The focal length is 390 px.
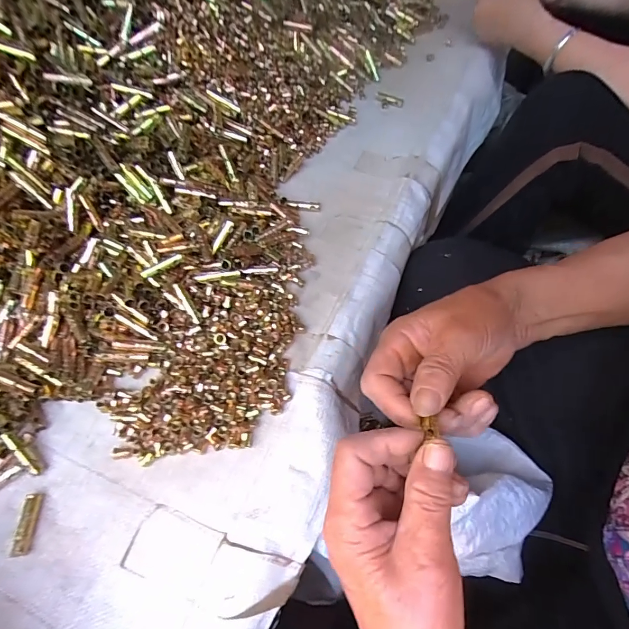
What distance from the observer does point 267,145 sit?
47.0cm

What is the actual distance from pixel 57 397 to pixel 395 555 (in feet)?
0.970

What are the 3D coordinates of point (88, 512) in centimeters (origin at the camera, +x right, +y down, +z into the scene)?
(-16.4, 14.5, 28.2)

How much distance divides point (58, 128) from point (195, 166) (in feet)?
0.420

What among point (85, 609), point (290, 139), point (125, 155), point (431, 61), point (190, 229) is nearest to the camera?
point (85, 609)

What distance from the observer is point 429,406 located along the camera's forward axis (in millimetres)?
212

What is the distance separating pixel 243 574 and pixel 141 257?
0.273m

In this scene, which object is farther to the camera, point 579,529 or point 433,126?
point 433,126

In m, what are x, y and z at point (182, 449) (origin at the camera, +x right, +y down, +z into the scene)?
(-0.101, 0.104, 0.296)

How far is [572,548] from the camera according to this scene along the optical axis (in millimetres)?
387

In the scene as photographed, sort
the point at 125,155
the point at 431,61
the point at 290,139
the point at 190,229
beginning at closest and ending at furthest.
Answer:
the point at 190,229 → the point at 125,155 → the point at 290,139 → the point at 431,61

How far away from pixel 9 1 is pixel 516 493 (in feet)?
2.379

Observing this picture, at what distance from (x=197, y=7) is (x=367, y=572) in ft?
1.932

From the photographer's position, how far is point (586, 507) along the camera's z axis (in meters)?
0.380

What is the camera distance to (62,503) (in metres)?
0.288

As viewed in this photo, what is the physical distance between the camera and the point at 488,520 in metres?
0.318

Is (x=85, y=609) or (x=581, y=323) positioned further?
(x=581, y=323)

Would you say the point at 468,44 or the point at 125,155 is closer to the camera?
the point at 125,155

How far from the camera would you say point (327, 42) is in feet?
1.781

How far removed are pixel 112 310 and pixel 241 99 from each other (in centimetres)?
28.8

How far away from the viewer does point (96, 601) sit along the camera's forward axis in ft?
0.820

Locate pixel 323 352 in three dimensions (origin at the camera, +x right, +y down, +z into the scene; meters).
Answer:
(0.009, 0.034, 0.327)

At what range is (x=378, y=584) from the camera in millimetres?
170
